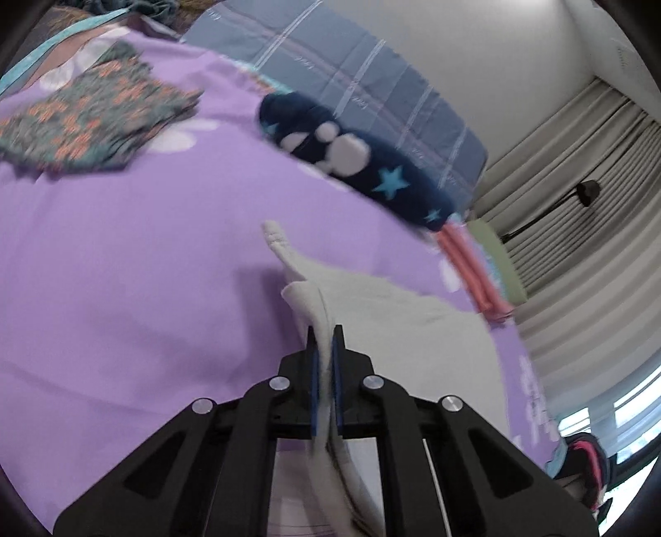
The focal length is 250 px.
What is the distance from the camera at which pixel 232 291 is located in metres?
0.155

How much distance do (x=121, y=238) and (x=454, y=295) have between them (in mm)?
449

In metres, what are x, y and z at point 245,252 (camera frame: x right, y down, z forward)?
(-0.059, -0.013, 0.177)

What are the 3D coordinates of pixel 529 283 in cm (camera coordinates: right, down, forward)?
(107.6, 7.4, 104.1)

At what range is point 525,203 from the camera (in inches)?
45.57

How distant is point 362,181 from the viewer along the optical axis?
36.7 centimetres

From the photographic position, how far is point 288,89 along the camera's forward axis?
62.4 centimetres

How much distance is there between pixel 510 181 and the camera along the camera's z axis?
1257 mm

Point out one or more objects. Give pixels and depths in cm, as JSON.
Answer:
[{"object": "purple bedspread", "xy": [124, 289], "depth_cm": 10.9}]

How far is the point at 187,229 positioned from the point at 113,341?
9.2 cm

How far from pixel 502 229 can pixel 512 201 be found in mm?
199

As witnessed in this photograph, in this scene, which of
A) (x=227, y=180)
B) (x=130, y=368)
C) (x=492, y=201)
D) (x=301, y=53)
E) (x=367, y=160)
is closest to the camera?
(x=130, y=368)

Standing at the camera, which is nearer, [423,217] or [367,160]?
[367,160]

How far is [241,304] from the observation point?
0.154 meters

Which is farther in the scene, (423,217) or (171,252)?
(423,217)

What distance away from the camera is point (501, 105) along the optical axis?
3.329 ft

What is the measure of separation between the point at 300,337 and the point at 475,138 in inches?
56.10

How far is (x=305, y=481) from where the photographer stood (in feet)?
0.349
